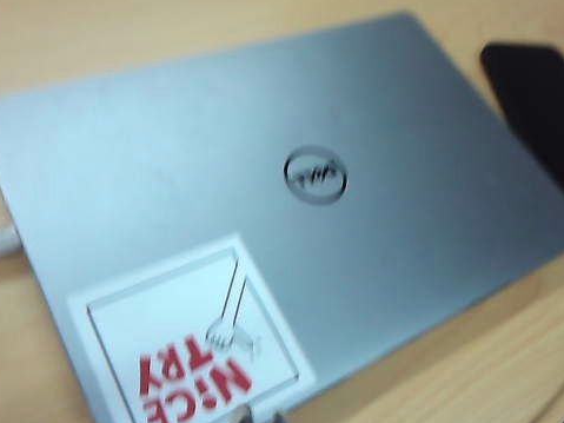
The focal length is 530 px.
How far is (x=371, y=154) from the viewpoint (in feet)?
1.136

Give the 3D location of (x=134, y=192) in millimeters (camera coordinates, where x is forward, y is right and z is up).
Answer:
(297, -80, 10)

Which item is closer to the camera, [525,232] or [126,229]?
[126,229]

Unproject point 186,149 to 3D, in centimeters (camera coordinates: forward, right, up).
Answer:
(31.9, -5.6, 3.7)

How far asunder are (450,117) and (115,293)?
0.256 m

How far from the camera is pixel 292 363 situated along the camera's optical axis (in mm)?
264

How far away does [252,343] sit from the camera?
0.872 ft

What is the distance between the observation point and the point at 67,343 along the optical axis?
0.250 meters

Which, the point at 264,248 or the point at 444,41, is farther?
the point at 444,41

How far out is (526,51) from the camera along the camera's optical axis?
0.455 m

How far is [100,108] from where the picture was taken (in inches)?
12.66

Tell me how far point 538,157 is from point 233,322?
265 millimetres

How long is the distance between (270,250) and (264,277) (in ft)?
0.056

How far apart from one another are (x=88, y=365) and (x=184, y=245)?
7.4 cm

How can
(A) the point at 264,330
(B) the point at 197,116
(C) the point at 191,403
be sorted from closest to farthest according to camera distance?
(C) the point at 191,403 → (A) the point at 264,330 → (B) the point at 197,116

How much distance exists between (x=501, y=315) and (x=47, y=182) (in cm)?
27.4

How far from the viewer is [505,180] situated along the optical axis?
1.178 feet

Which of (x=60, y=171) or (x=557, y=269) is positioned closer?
(x=60, y=171)

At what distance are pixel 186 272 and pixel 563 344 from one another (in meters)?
0.235

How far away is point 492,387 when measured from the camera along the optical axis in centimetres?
30.0

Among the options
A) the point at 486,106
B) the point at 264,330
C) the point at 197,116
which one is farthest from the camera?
the point at 486,106

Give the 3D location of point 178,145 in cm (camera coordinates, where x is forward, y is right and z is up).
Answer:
(31.9, -6.1, 3.9)

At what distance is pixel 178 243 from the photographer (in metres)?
0.287
